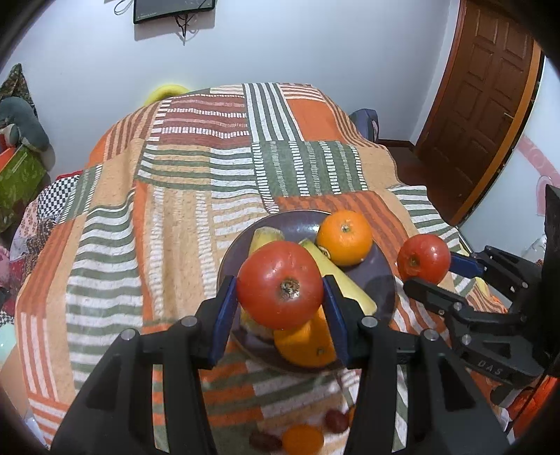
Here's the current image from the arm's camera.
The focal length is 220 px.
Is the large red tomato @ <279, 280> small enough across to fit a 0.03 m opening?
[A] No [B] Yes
A

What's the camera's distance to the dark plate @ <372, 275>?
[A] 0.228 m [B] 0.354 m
A

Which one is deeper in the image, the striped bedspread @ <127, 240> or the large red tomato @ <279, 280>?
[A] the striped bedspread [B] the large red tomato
A

